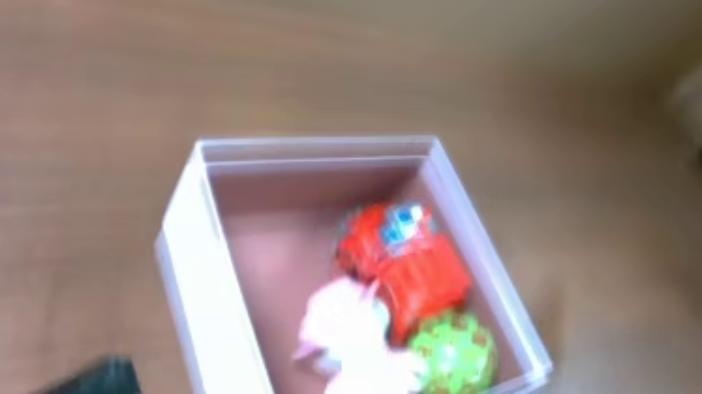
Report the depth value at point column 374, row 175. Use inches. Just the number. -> 18.7
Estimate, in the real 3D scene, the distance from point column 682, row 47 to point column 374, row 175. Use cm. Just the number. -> 70.1
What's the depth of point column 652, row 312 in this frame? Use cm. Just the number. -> 60.5
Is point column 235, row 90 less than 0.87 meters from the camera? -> yes
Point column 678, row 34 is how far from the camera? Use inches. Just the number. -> 34.2
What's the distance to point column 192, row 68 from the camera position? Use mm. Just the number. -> 530
